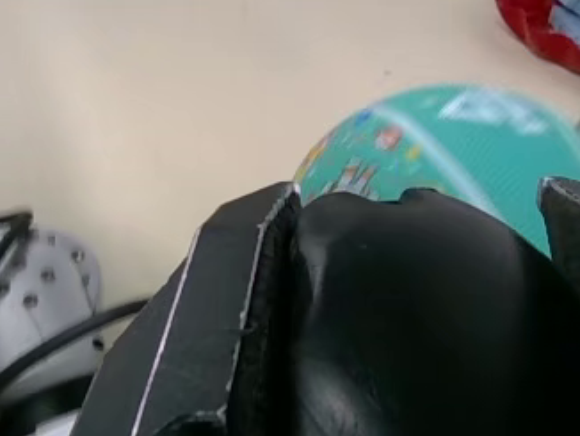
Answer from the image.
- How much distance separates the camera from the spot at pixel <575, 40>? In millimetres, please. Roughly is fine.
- approx. 667 millimeters
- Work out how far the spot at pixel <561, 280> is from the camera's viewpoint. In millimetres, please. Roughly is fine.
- approx. 82 millimeters
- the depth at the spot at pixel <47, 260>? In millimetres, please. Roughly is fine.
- approx. 295 millimeters
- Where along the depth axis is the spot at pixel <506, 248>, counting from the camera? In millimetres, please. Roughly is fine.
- approx. 82 millimeters
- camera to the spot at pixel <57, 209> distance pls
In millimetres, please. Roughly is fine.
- approx. 443 millimeters
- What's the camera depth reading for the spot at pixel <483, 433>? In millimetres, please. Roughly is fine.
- approx. 66 millimeters
